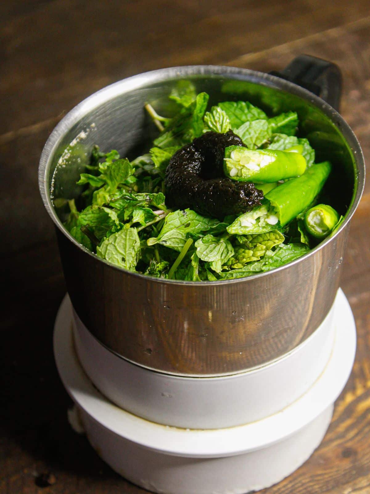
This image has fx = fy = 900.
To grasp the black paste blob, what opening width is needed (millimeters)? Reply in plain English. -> The span of the black paste blob from edge to edge is 31 mm.
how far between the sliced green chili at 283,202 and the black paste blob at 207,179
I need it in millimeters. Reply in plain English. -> As the crow flies, the sliced green chili at 283,202 to the black paste blob at 207,179 is 30 mm.
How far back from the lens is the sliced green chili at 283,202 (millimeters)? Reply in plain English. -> The camera sees the sliced green chili at 283,202 at a depth of 316 mm.
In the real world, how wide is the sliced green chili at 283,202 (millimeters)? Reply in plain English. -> The true width of the sliced green chili at 283,202 is 12 mm.
